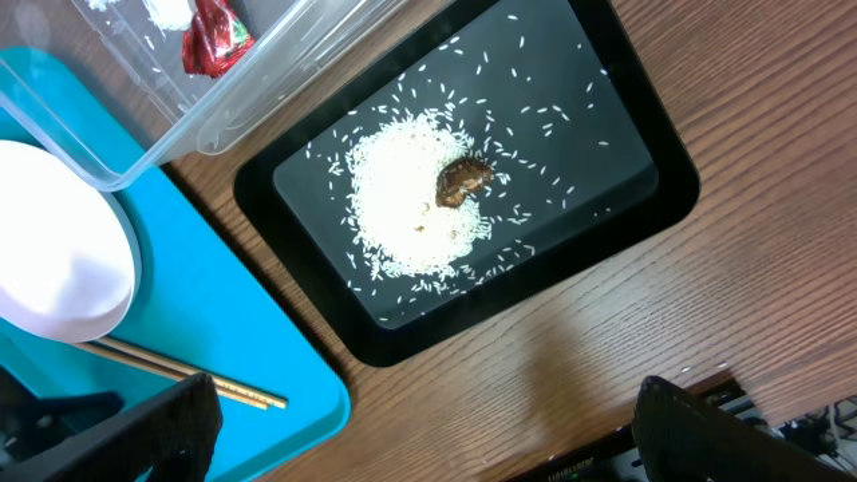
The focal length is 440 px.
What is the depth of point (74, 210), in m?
0.373
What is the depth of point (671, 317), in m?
0.334
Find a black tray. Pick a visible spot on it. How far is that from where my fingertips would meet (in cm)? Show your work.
Where the fingertips would meet: at (423, 399), depth ≈ 9.5 cm
Black tray: at (630, 172), depth ≈ 30.1 cm
Forward = object depth − fingertip depth = 30.1 − 9.5 = 20.6 cm
Right of the fingertips ≈ 14.3 cm
Down from the fingertips ≈ -8.2 cm
Straight-line distance = √(forward² + right² + down²) = √(20.6² + 14.3² + (-8.2)²) = 26.4 cm
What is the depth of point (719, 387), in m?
0.347
